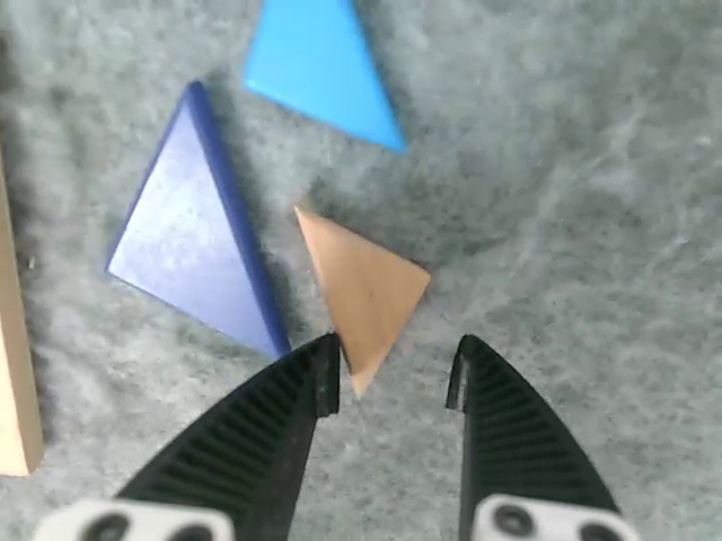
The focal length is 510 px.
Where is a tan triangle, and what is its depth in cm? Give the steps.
Pixel: (364, 287)
Edges: (324, 302), (422, 268)
Size in the image = √((422 - 324)² + (302 - 268)²) = 104 px
Real size ≈ 2.5 cm
Depth = focal length × real size / size in the image = 510 × 2.5 / 104 = 12.3 cm
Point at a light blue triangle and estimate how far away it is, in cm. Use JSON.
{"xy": [318, 65], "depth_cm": 9.8}
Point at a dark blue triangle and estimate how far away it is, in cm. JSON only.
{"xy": [197, 237], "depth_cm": 11.5}
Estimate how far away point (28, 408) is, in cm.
14.1
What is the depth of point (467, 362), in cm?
11.7
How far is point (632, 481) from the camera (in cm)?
15.3
